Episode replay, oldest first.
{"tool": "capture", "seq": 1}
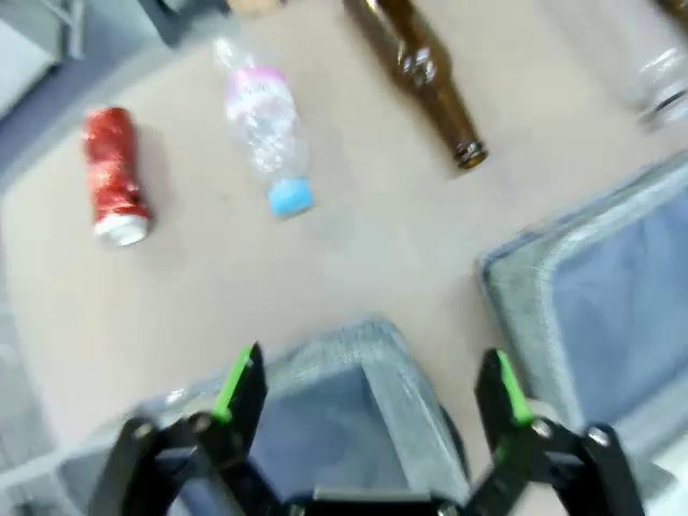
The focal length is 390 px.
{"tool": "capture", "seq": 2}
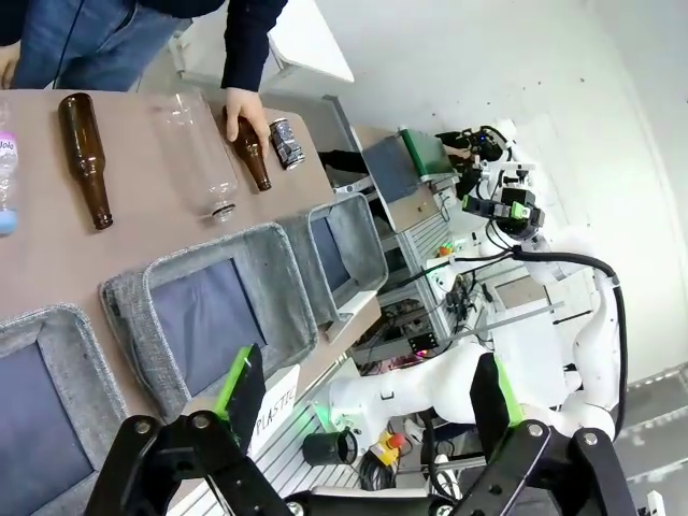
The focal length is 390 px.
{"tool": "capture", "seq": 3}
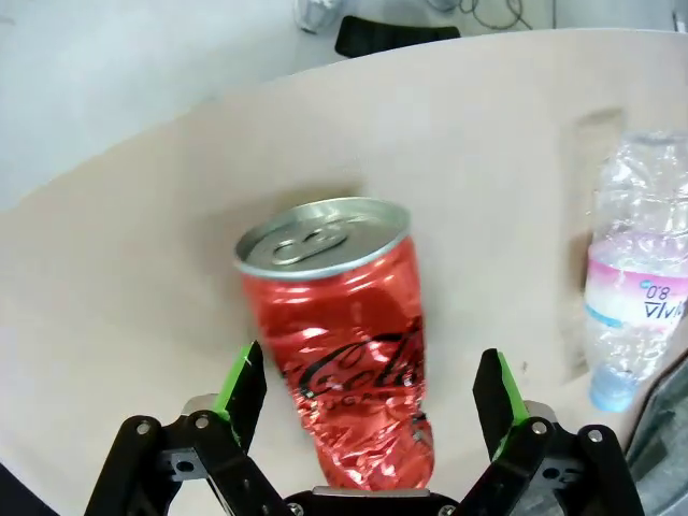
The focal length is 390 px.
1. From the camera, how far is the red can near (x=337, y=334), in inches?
4.6 inches
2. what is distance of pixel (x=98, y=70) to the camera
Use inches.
23.8 inches
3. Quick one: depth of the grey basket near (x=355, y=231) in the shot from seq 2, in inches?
37.4 inches
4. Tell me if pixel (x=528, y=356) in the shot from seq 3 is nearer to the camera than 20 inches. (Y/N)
Y
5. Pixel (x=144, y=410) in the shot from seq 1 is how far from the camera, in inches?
12.8 inches
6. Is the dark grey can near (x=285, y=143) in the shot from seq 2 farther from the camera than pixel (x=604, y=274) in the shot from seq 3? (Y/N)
Y
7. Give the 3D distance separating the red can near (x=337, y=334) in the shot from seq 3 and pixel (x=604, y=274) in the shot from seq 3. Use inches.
5.2 inches
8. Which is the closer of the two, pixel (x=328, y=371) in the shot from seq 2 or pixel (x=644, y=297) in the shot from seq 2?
Pixel (x=328, y=371) in the shot from seq 2
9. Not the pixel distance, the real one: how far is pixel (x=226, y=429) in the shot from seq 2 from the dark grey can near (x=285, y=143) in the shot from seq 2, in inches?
32.0 inches
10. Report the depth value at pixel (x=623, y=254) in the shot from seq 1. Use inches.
10.9 inches
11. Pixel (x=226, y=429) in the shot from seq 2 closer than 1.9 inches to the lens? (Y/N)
N
